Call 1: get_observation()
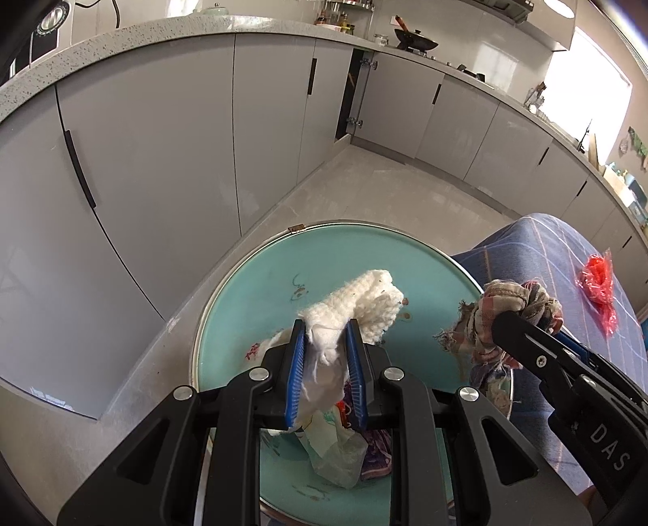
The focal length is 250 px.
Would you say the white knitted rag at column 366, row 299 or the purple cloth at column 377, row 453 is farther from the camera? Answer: The purple cloth
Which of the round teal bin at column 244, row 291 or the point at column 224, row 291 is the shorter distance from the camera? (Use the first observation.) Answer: The point at column 224, row 291
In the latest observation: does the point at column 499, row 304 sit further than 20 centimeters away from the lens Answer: No
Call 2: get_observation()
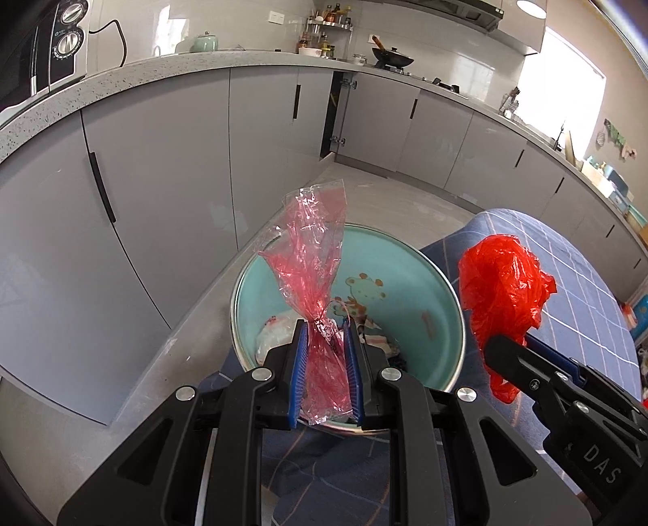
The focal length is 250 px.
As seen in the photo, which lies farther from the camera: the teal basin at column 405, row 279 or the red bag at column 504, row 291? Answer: The teal basin
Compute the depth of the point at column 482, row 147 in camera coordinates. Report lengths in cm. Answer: 129.7 centimeters
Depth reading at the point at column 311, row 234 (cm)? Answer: 12.3 centimeters
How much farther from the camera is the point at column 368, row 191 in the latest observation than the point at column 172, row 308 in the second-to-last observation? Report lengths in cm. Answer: 93.9 centimeters
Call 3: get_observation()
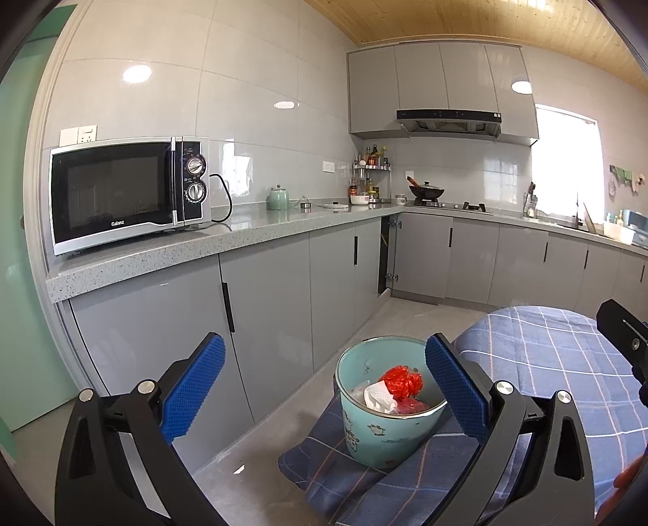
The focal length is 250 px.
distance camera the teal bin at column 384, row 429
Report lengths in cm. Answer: 31.5 centimeters
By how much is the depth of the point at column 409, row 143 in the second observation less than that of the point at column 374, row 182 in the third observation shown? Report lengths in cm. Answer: 98.0 centimeters
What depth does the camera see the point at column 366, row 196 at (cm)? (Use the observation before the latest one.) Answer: 152.2 centimeters
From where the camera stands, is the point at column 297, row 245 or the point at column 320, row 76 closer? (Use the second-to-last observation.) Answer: The point at column 297, row 245
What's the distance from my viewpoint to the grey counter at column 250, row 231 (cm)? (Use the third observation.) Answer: 64.2 centimeters
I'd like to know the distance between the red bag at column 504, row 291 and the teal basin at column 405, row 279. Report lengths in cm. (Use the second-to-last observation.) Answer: 19.7 centimeters
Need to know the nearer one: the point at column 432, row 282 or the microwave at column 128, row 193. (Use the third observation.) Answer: The microwave at column 128, row 193
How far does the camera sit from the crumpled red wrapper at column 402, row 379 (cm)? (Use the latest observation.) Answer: 41.1 centimeters
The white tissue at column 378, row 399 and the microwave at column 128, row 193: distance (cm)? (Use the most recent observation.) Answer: 71.1 centimeters
